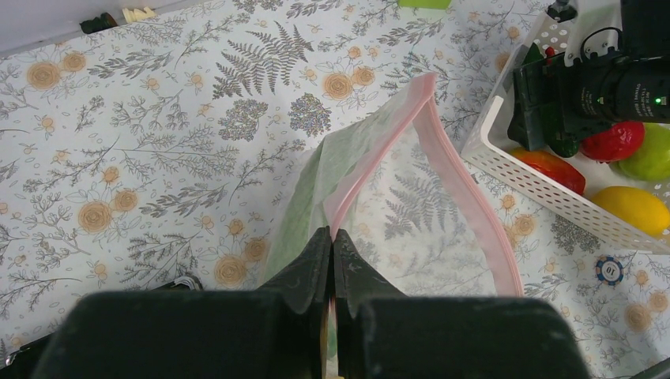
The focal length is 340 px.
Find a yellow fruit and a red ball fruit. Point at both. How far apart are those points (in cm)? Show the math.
Yellow fruit: pixel (626, 201), depth ≈ 43.0 cm
Red ball fruit: pixel (612, 145), depth ≈ 43.9 cm
Difference in the image plane ≈ 7.4 cm
Depth difference = 43.9 - 43.0 = 0.9 cm
Distance = sqrt(difference in the image plane^2 + depth difference^2) = sqrt(7.4^2 + 0.9^2) = 7.5 cm
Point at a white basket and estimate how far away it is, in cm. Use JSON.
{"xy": [487, 145], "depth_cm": 40.4}
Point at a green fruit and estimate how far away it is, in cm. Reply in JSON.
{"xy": [645, 166], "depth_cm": 45.4}
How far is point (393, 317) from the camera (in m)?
0.032
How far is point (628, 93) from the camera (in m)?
0.307
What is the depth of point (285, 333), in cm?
4.2
